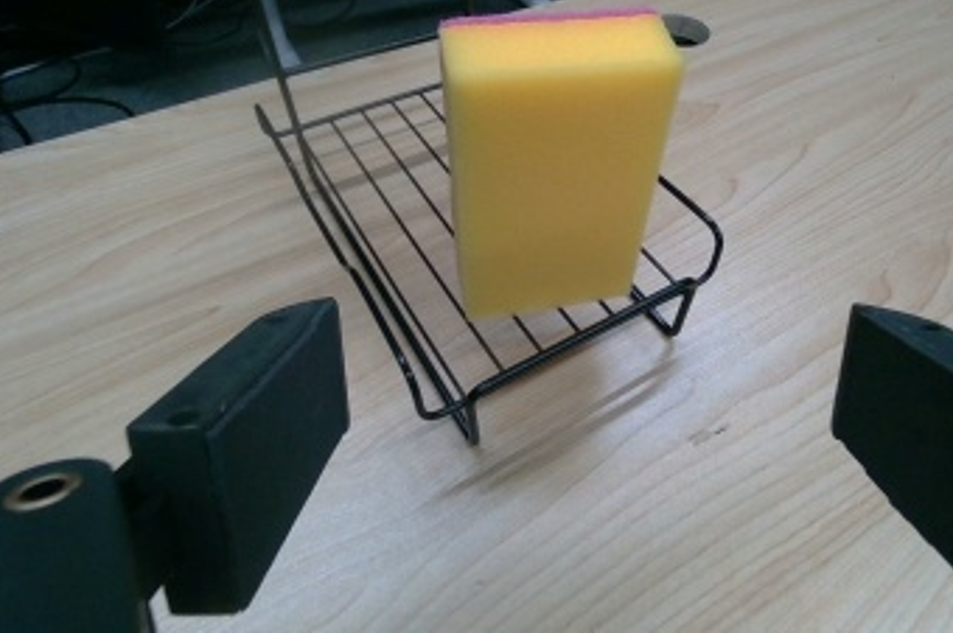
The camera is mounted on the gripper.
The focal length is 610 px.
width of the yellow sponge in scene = 0.068 m.
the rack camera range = 0.361 m.
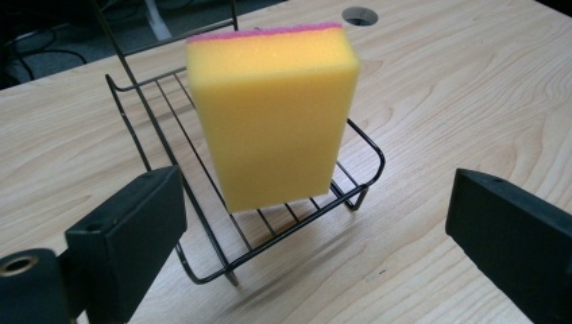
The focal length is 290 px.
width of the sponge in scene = 0.067 m.
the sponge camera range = 0.116 m.
